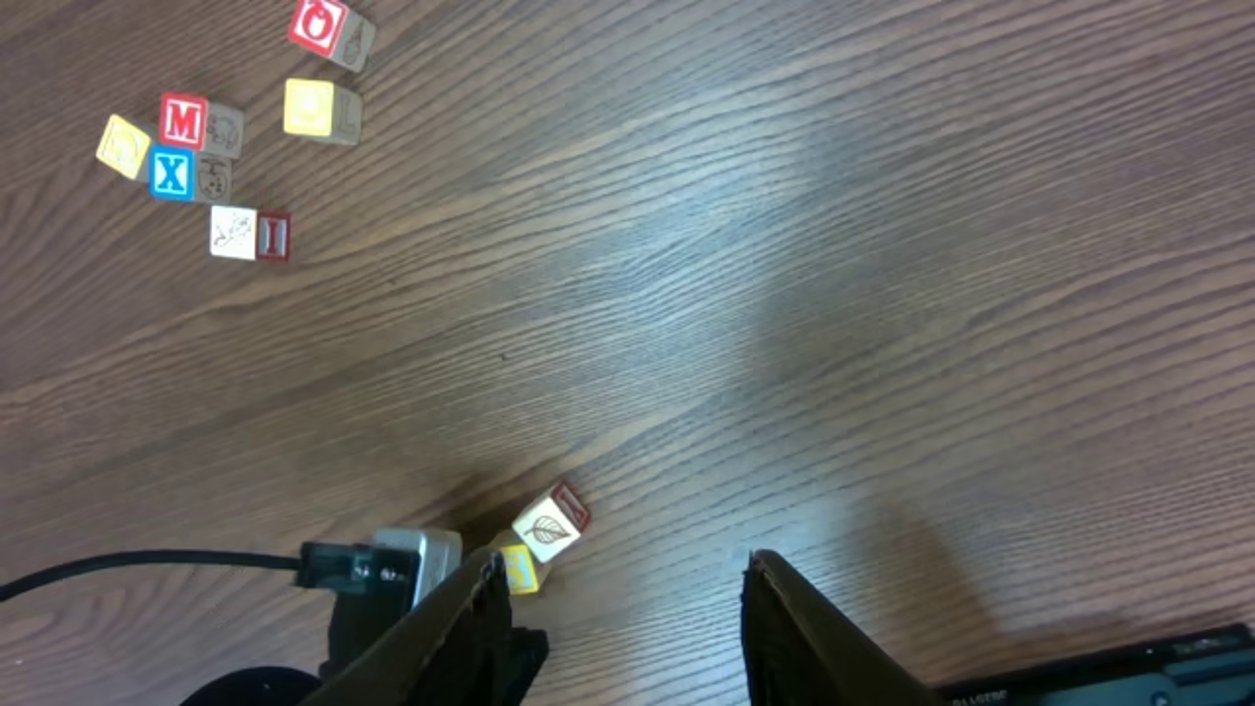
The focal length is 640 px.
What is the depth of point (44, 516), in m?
0.469
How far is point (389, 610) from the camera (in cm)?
28.3
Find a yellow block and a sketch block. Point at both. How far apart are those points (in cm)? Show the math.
Yellow block: at (124, 140), depth: about 38.2 cm
Sketch block: at (320, 104), depth: about 35.8 cm
Gap in the image plane: about 13.2 cm
Depth gap = 38.2 - 35.8 = 2.4 cm
Distance = sqrt(gap in the image plane^2 + depth gap^2) = sqrt(13.2^2 + 2.4^2) = 13.4 cm
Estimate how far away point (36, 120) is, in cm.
42.8
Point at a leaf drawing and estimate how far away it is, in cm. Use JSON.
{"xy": [546, 530], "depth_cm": 36.7}
